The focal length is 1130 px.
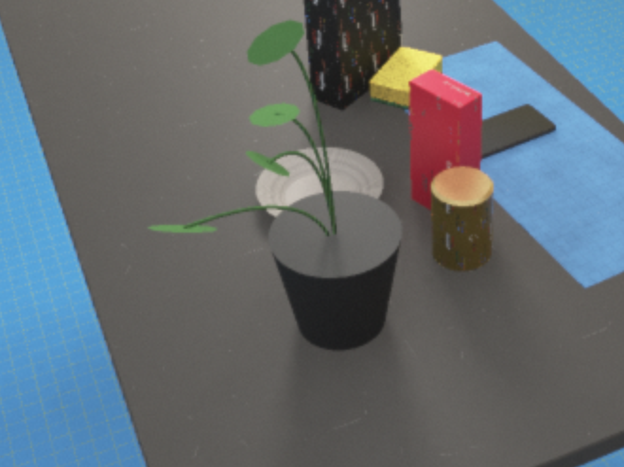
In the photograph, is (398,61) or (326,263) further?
(398,61)

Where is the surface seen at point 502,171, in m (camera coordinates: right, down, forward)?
(0.256, -0.084, 1.509)

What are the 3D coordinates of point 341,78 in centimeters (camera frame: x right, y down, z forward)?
(4.1, -22.2, 160.7)

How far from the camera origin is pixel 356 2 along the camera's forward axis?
156.7cm

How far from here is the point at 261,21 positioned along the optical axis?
185.8 centimetres

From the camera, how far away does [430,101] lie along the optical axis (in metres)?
1.34

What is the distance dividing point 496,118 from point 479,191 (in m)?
0.32

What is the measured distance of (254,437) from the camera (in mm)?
1198

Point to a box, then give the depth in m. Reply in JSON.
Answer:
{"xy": [441, 129], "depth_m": 1.354}

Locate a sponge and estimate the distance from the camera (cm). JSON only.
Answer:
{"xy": [398, 76], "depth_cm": 164.2}

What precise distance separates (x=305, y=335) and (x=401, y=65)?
0.54 meters

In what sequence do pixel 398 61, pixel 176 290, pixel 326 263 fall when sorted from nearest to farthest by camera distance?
pixel 326 263 → pixel 176 290 → pixel 398 61

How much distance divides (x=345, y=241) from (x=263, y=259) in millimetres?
209

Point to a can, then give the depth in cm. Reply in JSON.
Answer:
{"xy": [462, 218], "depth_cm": 130.4}

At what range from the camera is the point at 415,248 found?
1402mm

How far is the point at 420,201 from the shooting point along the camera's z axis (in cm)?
146.2

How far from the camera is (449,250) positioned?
1343mm

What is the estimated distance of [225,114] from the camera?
5.436ft

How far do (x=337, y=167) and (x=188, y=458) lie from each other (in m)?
0.49
